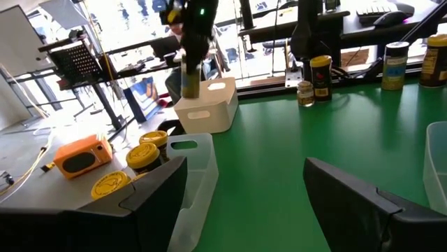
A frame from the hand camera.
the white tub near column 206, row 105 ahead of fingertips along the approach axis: 42.5 centimetres
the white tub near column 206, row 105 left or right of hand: left
